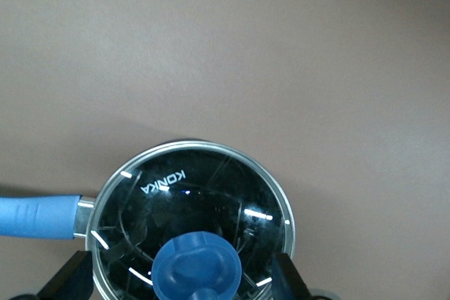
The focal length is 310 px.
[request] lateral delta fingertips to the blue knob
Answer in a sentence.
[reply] Taken left-right from the claw, the blue knob is located 0.7 centimetres right.
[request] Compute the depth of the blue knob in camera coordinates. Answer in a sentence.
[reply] Measured from the camera, the blue knob is 20.4 centimetres away.
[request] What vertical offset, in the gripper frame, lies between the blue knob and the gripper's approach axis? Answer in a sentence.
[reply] In the wrist camera image, the vertical offset of the blue knob from the gripper's pointing line is 2.8 centimetres down.
